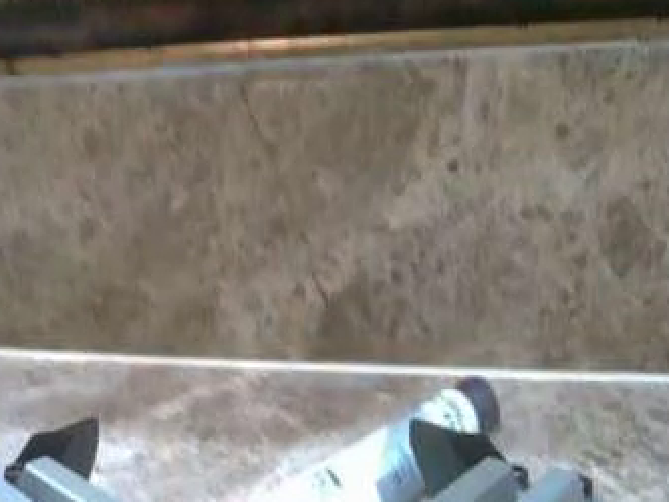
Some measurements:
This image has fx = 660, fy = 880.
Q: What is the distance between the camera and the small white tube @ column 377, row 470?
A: 274 mm
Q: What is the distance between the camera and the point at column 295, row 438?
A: 314 mm
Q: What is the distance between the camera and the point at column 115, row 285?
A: 344 mm
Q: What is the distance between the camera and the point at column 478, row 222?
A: 324 mm
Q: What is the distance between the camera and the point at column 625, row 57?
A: 299 mm
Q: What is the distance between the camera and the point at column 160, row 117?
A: 313 mm
